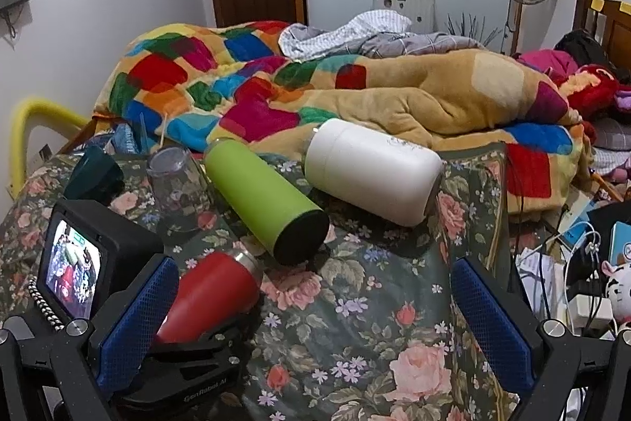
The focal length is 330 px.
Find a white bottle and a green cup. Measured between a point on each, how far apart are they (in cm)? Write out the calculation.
White bottle: at (372, 170), depth: about 30.8 cm
Green cup: at (279, 215), depth: about 28.7 cm
Offset across the image: about 9.6 cm
Depth offset = 30.8 - 28.7 = 2.1 cm
Distance = sqrt(offset across the image^2 + depth offset^2) = sqrt(9.6^2 + 2.1^2) = 9.8 cm
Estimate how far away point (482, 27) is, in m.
1.838
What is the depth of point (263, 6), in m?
2.572
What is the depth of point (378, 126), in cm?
67.6
